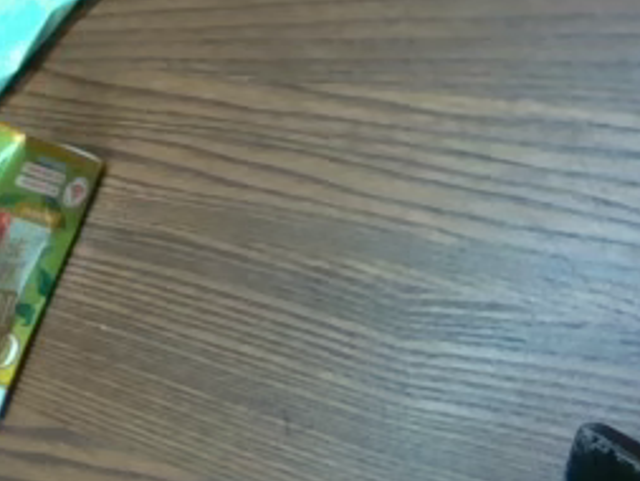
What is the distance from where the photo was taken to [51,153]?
1.083ft

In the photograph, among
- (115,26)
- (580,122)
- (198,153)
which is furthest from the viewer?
(115,26)

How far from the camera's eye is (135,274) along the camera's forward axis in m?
0.353

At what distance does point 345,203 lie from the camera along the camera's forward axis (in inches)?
12.85

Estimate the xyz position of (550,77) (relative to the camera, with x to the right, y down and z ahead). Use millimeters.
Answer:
(80, -59, 309)

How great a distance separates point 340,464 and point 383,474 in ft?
0.052

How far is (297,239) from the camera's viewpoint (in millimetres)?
331

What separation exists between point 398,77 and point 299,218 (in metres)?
0.067

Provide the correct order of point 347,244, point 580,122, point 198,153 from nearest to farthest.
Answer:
1. point 580,122
2. point 347,244
3. point 198,153

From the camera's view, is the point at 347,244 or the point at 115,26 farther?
the point at 115,26

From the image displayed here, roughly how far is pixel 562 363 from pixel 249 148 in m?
0.142

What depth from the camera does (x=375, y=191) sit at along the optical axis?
12.74 inches

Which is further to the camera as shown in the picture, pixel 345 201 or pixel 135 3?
pixel 135 3

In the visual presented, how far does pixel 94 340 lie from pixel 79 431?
40 millimetres

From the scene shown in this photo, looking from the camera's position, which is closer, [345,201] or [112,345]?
[345,201]

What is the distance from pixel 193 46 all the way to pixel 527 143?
0.147m

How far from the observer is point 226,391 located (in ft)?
1.090

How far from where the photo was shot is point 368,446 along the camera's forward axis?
1.023 feet

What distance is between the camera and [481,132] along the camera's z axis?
313 mm

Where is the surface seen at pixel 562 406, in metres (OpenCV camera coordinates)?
(0.077, 0.053, 0.294)

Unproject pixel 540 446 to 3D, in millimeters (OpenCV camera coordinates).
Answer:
(70, 67, 294)

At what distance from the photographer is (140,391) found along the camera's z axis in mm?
345

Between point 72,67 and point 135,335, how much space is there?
0.442 ft
